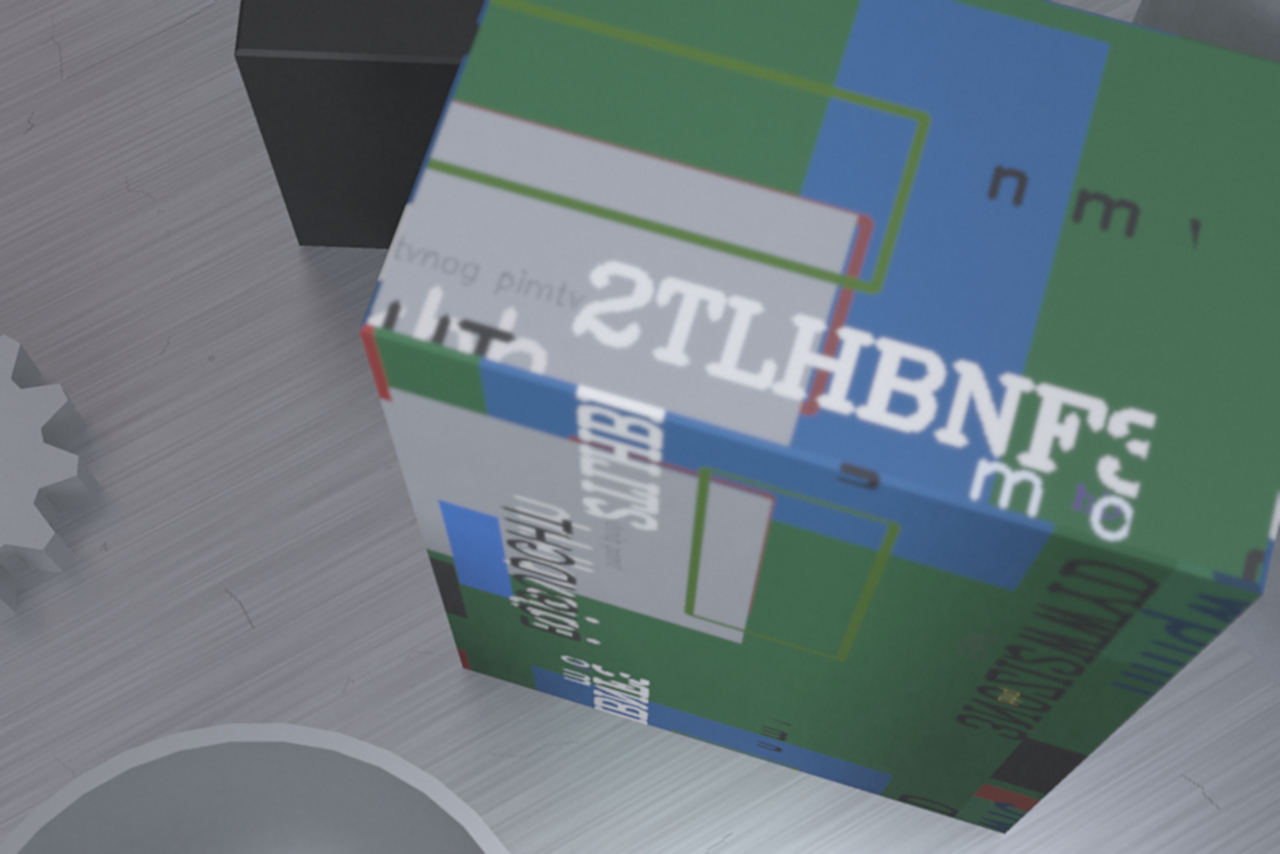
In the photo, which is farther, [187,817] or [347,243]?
[347,243]

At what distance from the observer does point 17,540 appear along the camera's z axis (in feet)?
1.245

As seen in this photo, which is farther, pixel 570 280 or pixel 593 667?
pixel 593 667

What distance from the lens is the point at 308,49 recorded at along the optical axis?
345mm

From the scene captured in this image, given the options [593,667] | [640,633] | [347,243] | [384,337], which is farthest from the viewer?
[347,243]

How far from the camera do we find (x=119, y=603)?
1.284ft

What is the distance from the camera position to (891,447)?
0.230 meters

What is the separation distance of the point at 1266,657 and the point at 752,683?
110 mm

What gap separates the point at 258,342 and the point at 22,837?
11.0 cm

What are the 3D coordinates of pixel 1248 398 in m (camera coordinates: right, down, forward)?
(0.067, -0.003, 0.232)

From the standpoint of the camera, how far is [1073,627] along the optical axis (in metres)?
0.255

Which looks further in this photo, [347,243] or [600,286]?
[347,243]

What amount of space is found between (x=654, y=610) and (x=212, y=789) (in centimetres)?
9.5

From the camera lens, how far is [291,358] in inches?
16.06

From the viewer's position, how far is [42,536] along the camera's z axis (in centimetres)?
38.0

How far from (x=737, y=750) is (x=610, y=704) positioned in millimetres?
25

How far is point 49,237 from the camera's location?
0.416m

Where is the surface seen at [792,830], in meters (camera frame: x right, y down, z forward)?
(0.027, 0.072, 0.378)

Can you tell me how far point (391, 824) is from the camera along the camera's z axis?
1.171 feet

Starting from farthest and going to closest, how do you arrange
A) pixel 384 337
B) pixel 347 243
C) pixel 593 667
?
1. pixel 347 243
2. pixel 593 667
3. pixel 384 337

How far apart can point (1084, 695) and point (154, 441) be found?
19.6cm

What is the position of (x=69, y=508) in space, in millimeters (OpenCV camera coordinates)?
(-107, 15, 396)

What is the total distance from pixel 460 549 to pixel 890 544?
8.3cm
